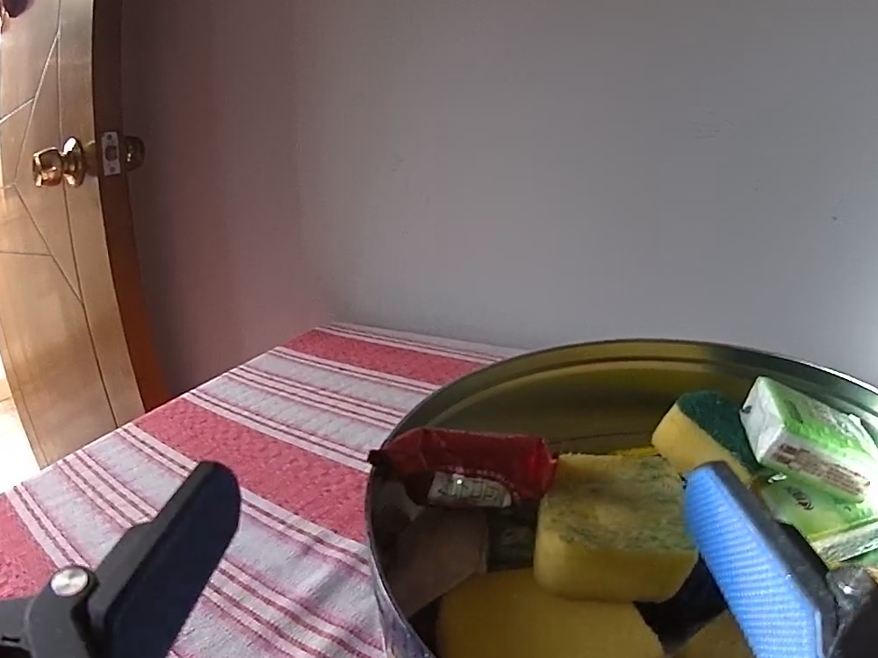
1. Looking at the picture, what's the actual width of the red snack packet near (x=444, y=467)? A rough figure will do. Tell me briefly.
Around 3cm across.
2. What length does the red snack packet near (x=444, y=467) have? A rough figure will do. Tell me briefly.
It comes to about 7cm.
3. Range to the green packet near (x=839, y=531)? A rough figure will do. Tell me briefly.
Roughly 18cm.
